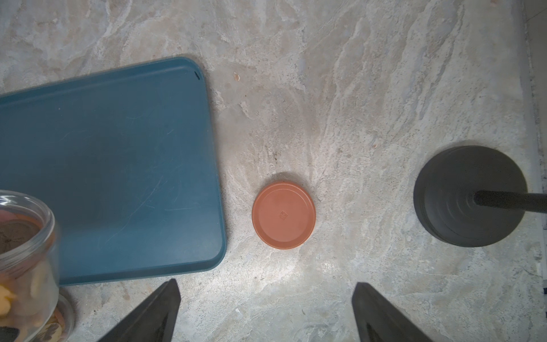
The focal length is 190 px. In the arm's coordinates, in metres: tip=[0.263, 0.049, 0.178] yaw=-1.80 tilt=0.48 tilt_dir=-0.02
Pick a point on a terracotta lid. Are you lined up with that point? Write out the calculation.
Terracotta lid: at (283, 208)
Where the gripper would land: (278, 225)
Offset right in the image ≈ 0.007 m
Offset up in the image ≈ 0.020 m
Image right, in the arm's axes = (cos(yaw), sin(yaw)) = (cos(-1.80), sin(-1.80)) = (-0.227, -0.974)
Image up, in the arm's axes = (-sin(yaw), cos(yaw)) = (0.974, -0.227)
Move = offset right · image right + offset up · image up = 0.007 · (-0.227, -0.974) + 0.020 · (0.974, -0.227) = (0.018, -0.011) m
New position = tip + move = (0.263, 0.049) + (0.018, -0.011) = (0.281, 0.038) m
Distance to move = √(0.018² + (-0.011)²) = 0.021 m
Lined up (within 0.02 m)? 0.021 ≥ 0.02, so no
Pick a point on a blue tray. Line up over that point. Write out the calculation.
Blue tray: at (107, 146)
Where the gripper would land: (278, 225)
Offset right in the image ≈ -0.249 m
Offset up in the image ≈ 0.097 m
Image right, in the arm's axes = (cos(yaw), sin(yaw)) = (cos(-1.80), sin(-1.80)) = (-0.227, -0.974)
Image up, in the arm's axes = (-sin(yaw), cos(yaw)) = (0.974, -0.227)
Move = offset right · image right + offset up · image up = -0.249 · (-0.227, -0.974) + 0.097 · (0.974, -0.227) = (0.151, 0.221) m
New position = tip + move = (0.263, 0.049) + (0.151, 0.221) = (0.414, 0.270) m
Distance to move = √(0.151² + 0.221²) = 0.268 m
Lined up to begin with (within 0.02 m)? 0.268 ≥ 0.02, so no
